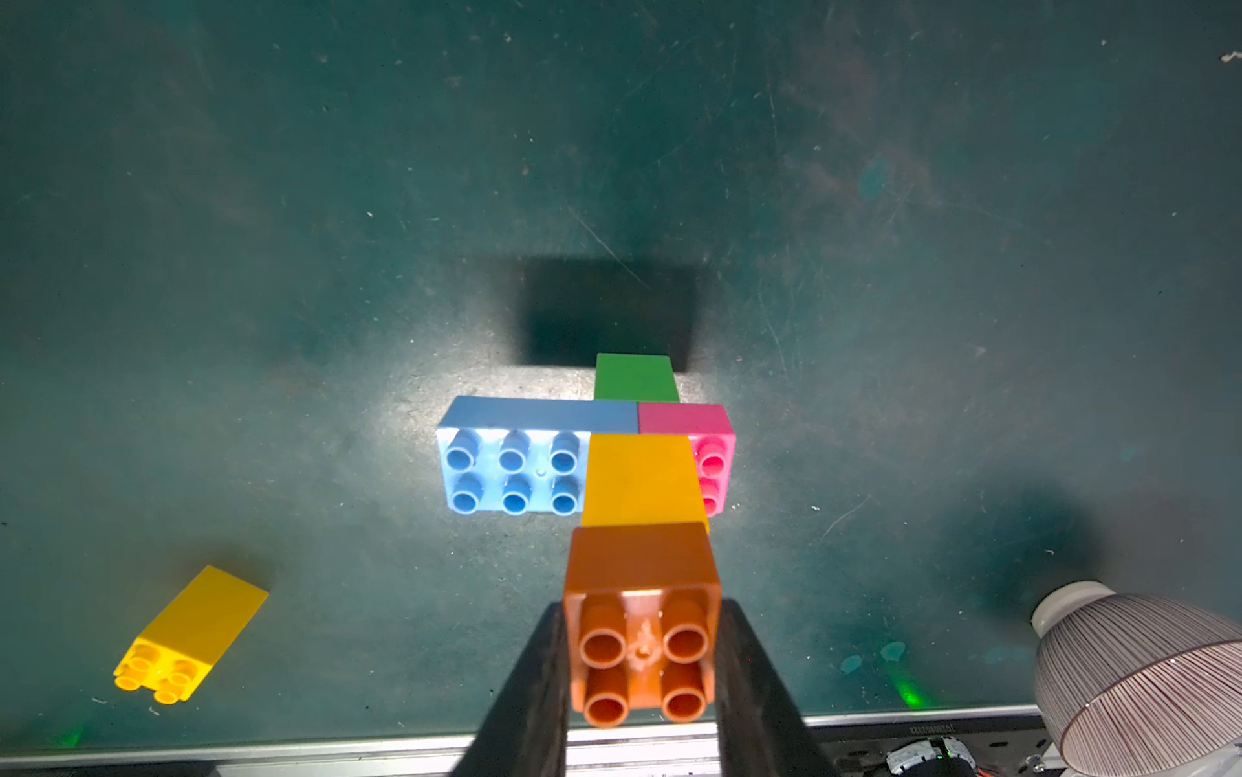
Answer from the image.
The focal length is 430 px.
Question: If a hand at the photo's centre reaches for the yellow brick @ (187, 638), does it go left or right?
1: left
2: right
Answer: 1

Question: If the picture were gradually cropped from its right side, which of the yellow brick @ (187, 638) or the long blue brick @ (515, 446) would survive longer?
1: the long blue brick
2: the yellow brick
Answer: 2

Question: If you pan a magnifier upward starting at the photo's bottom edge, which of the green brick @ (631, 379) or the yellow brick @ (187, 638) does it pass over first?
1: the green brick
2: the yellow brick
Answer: 2

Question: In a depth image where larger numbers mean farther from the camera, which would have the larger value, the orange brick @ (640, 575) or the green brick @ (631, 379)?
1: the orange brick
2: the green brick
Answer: 2

